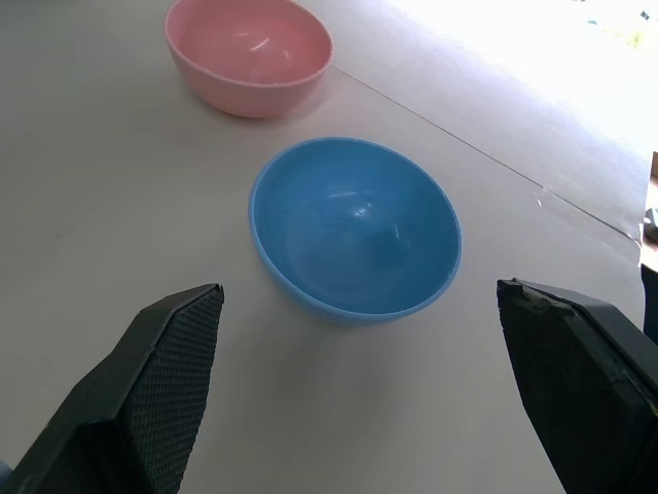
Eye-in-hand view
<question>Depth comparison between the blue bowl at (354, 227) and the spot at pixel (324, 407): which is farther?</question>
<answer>The blue bowl at (354, 227).</answer>
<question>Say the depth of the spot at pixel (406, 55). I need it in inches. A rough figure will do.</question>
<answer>18 inches.</answer>
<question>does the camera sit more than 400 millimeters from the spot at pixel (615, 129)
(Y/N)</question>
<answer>Y.</answer>
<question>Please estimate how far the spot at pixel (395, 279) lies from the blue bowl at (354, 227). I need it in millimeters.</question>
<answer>49 millimeters.</answer>
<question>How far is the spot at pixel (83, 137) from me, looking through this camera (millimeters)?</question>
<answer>291 millimeters.</answer>
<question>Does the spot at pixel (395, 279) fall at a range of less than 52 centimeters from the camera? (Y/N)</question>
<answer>Y.</answer>
